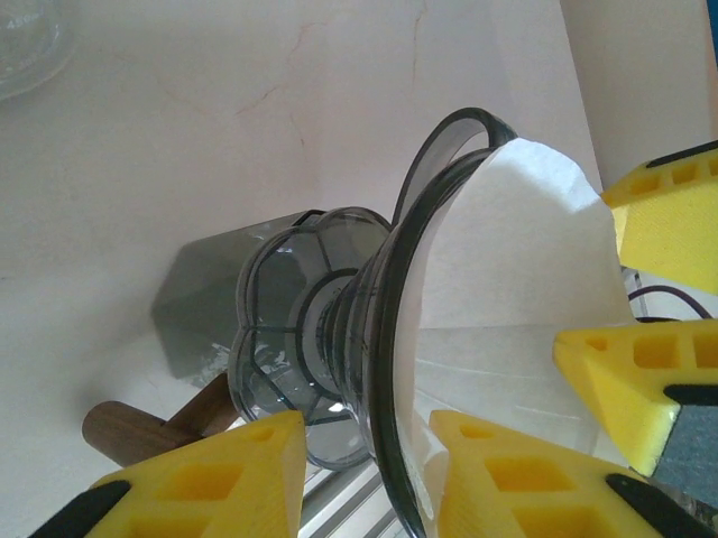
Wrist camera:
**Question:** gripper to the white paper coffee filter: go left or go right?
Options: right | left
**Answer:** right

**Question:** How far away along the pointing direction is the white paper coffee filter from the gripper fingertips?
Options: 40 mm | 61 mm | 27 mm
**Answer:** 40 mm

